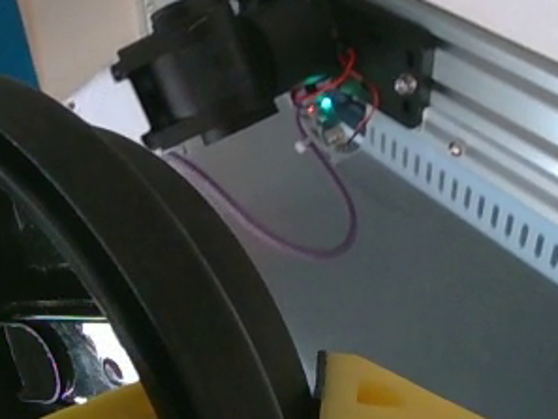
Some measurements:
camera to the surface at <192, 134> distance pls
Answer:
roughly 43.9 cm
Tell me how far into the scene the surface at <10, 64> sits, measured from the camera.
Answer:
roughly 72.2 cm
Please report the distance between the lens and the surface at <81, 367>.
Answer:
roughly 12.3 cm
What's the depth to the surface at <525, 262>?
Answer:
roughly 46.3 cm
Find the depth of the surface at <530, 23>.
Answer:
roughly 37.5 cm
